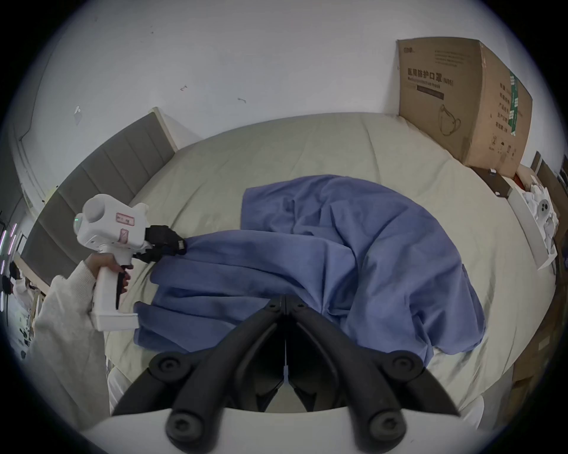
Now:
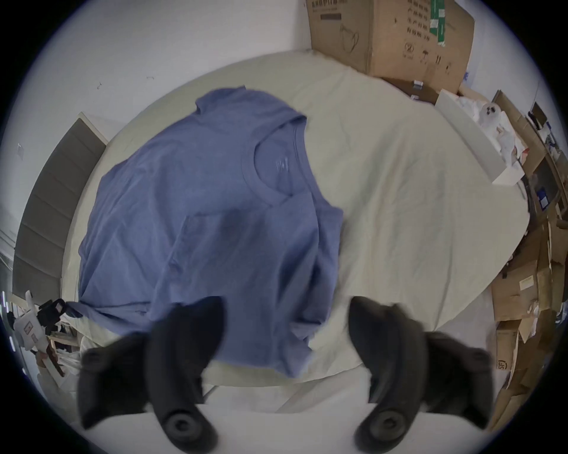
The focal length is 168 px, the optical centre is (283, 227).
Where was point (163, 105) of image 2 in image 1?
[261, 135]
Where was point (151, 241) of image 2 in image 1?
hidden
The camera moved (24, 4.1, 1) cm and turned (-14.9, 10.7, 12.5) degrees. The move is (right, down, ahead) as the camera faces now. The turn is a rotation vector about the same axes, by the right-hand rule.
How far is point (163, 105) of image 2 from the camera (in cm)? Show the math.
Match in image 1: (261, 135)
Lens distortion: too large to triangulate
Depth ≈ 50.1 cm
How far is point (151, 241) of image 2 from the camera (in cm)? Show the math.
Match in image 1: hidden, so can't triangulate
Depth ≈ 21.0 cm
